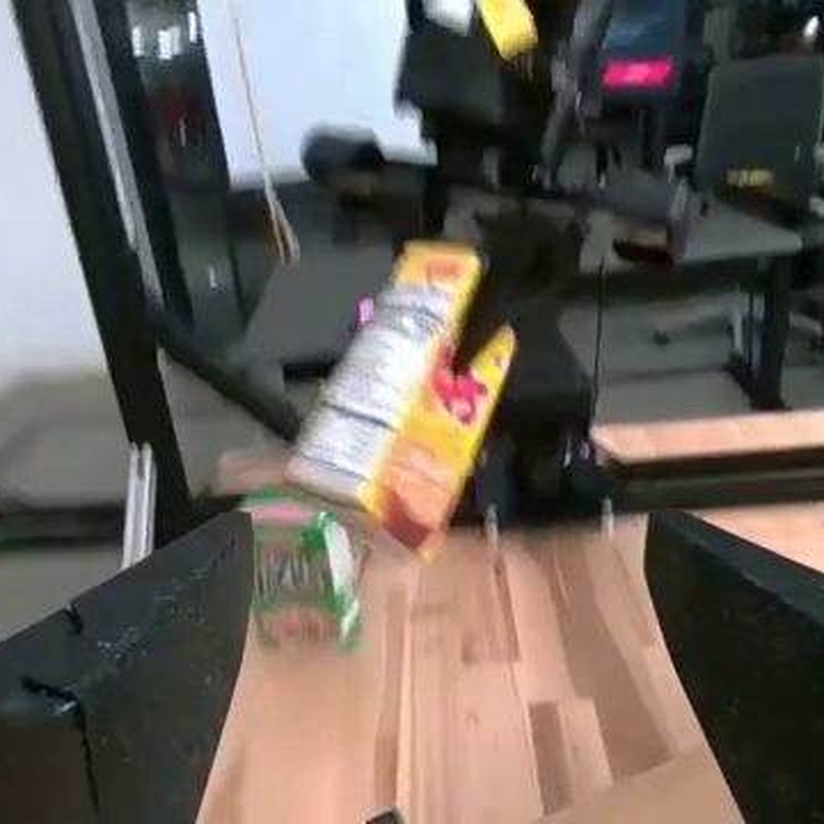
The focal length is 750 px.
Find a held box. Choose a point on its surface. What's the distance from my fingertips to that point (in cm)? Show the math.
Where the fingertips would meet: pixel (458, 539), depth ≈ 10.9 cm
Held box: pixel (397, 436), depth ≈ 30.4 cm
Forward = object depth - fingertip depth = 30.4 - 10.9 = 19.5 cm
Right of the fingertips ≈ -0.6 cm
Down from the fingertips ≈ -0.9 cm
Distance = sqrt(forward^2 + right^2 + down^2) = sqrt(19.5^2 + (-0.6)^2 + (-0.9)^2) = 19.5 cm
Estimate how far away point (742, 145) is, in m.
2.99
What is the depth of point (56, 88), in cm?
58.7
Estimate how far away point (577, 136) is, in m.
0.33
